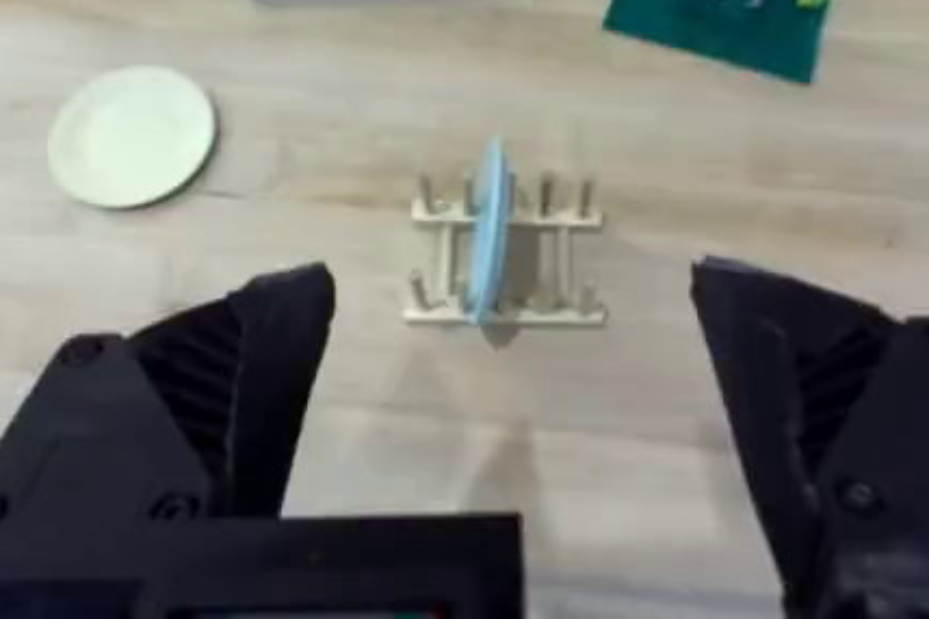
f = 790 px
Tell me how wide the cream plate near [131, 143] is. 11.8 cm
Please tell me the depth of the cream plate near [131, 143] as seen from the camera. 56.7 cm
